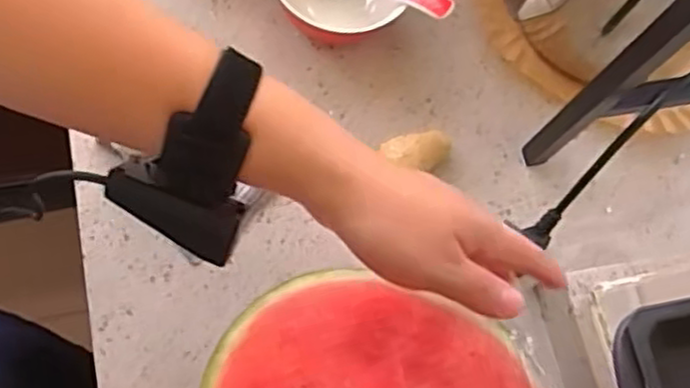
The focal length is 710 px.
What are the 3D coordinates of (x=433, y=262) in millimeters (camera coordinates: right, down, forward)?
(39, 30, 327)

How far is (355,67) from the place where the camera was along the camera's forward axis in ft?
1.836

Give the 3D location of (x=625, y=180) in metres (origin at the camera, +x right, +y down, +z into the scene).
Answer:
(0.208, -0.011, 0.560)

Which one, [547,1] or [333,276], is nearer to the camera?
[333,276]

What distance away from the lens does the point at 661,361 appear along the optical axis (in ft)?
0.993

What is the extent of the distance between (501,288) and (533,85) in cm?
26.2

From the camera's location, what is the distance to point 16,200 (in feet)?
3.817

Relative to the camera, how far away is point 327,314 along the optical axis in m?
0.410

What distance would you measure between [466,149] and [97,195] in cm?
27.8

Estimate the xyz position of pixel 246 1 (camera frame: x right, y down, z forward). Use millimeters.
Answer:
(-80, -154, 558)

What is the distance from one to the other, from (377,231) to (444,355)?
0.125 meters

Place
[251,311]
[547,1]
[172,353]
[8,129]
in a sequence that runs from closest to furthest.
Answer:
[251,311]
[172,353]
[547,1]
[8,129]

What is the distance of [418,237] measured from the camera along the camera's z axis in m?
0.323

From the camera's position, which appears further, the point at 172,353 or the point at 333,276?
the point at 172,353

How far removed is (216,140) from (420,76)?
29.3 centimetres

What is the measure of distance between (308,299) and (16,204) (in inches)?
36.50

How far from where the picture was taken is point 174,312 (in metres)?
0.488

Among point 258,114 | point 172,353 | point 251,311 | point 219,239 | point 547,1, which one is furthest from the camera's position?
point 547,1

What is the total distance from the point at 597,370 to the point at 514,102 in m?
0.206

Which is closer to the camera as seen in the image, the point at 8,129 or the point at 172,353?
the point at 172,353

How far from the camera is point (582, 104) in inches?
18.46

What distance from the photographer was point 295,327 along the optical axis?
402 millimetres

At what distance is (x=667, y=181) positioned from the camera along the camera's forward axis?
57.2 cm
